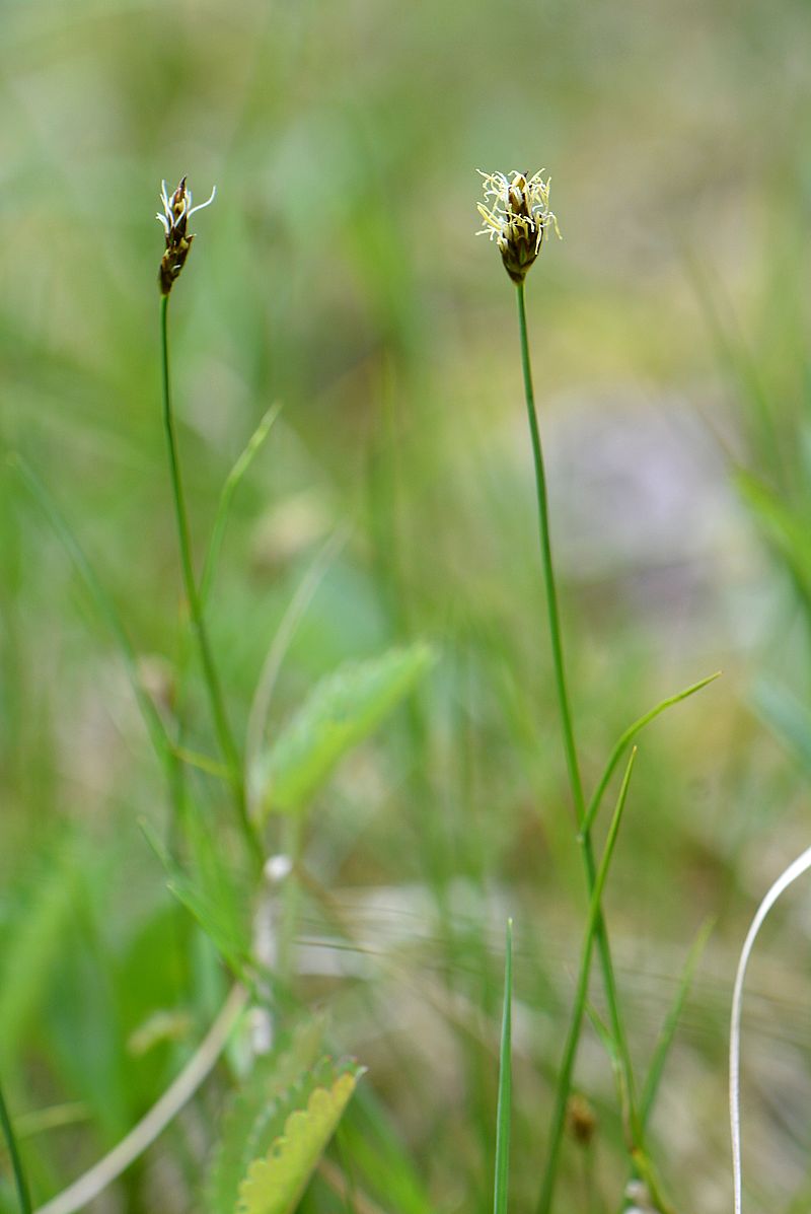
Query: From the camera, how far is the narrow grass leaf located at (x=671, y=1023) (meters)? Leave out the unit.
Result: 0.21
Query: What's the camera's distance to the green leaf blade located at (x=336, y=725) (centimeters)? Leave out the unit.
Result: 23
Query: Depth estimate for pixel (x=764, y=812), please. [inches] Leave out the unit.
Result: 13
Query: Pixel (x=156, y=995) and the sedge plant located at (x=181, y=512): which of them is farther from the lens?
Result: pixel (x=156, y=995)
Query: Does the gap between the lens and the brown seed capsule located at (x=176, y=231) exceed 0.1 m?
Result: yep
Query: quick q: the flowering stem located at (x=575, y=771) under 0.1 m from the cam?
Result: nope
